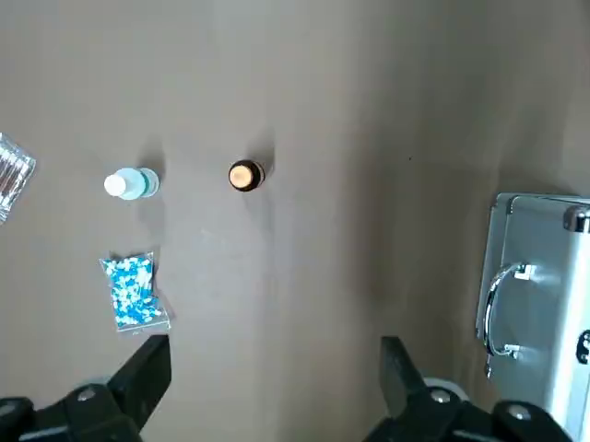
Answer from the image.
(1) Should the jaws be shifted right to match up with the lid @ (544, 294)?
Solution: Yes.
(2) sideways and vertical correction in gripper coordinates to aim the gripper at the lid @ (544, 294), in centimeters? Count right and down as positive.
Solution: 25.8, 4.5
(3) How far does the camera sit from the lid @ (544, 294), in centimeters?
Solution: 36.2
